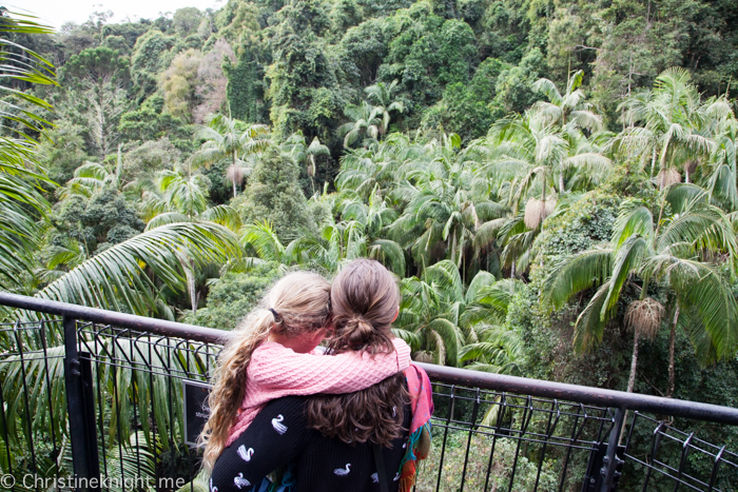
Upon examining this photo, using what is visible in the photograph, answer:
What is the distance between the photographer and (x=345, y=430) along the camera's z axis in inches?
47.2

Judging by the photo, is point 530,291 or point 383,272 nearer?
point 383,272

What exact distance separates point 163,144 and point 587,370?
70.9 ft

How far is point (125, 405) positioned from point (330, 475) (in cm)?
160

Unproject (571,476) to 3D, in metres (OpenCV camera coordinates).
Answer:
(3.71, 4.23, 8.69)

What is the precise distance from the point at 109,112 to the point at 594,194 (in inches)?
1202

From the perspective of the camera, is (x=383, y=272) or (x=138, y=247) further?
(x=138, y=247)

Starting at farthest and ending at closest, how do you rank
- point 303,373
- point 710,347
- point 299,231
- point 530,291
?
1. point 299,231
2. point 530,291
3. point 710,347
4. point 303,373

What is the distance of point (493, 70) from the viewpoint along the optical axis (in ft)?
95.1

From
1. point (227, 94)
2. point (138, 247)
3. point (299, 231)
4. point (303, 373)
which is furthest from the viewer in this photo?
point (227, 94)

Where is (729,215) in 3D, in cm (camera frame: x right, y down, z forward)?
(746, -63, 984)

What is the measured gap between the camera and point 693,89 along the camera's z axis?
11.6 meters

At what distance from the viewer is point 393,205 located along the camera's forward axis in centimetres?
2184

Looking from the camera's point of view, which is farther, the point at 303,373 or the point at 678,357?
the point at 678,357

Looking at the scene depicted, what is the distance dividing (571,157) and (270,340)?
1403cm

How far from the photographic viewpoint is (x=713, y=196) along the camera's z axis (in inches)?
430

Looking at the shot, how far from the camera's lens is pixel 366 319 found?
4.07 ft

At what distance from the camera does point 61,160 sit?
24.2 metres

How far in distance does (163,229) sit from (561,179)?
13125 mm

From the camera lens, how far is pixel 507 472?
8359 millimetres

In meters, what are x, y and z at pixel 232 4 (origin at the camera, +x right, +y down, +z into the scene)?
(-11.06, -19.56, 38.47)

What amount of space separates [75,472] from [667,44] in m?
24.0

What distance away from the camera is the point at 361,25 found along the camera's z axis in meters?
32.6
